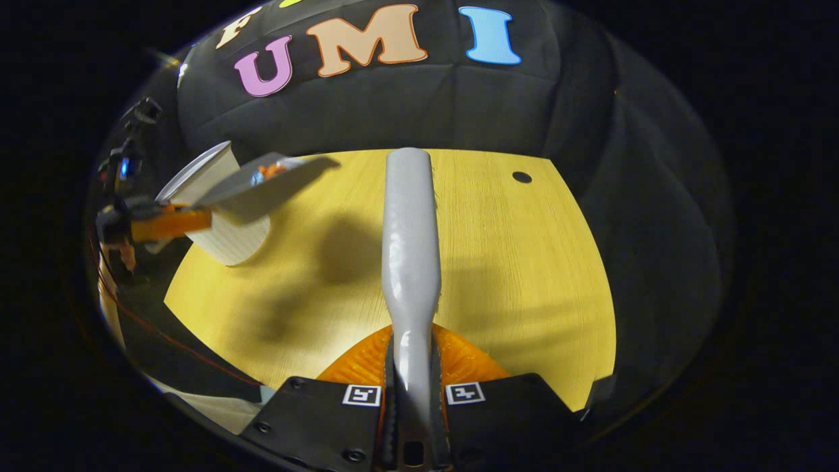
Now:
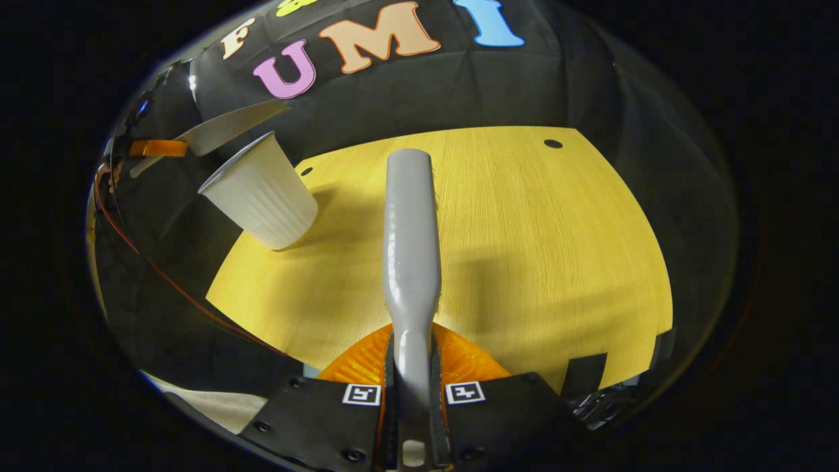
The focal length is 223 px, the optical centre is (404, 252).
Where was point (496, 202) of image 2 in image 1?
[450, 236]
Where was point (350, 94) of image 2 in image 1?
[323, 99]
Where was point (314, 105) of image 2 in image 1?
[284, 107]
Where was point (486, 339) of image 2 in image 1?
hidden
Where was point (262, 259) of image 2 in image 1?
[215, 273]
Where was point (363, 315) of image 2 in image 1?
[314, 342]
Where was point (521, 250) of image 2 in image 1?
[468, 289]
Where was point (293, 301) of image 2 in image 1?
[249, 321]
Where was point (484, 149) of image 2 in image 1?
[448, 174]
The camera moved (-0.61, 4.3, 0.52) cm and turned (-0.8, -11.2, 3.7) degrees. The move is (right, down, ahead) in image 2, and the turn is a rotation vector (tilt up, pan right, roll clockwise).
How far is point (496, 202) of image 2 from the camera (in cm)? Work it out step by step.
In image 1: (450, 236)
Lens distortion: too large to triangulate
Depth by eye ≈ 28.7 cm
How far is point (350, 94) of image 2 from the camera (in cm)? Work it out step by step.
In image 1: (323, 99)
Lens distortion: too large to triangulate
Depth by eye ≈ 43.4 cm
